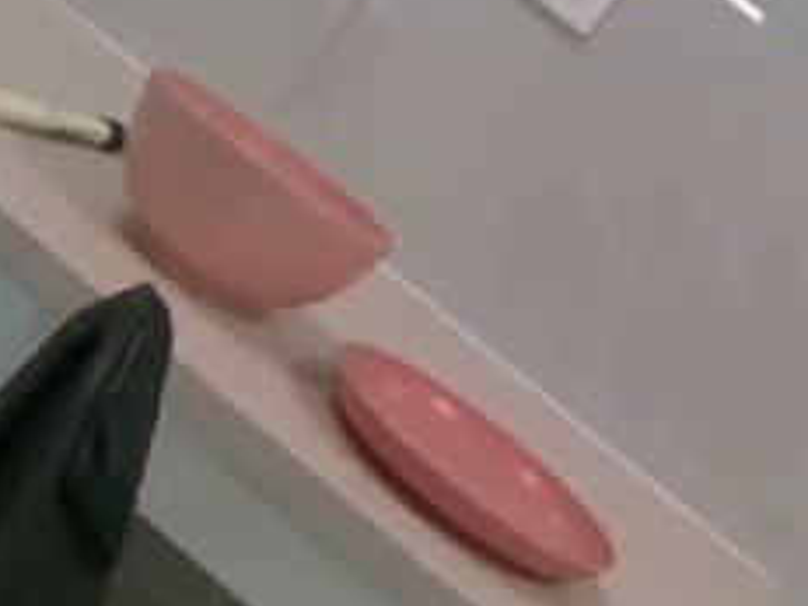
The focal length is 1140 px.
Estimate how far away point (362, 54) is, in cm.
105.0
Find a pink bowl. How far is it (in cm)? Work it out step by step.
Pixel: (257, 232)
Endpoints: (130, 130), (332, 292)
Apparent size = sqrt((332 - 130)**2 + (292 - 130)**2) = 259 px
Real size ~ 12.0 cm
Distance from the camera = focal length * real size / apparent size = 1140 * 12.0 / 259 = 52.8 cm
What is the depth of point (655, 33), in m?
0.99
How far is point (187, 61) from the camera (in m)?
1.08
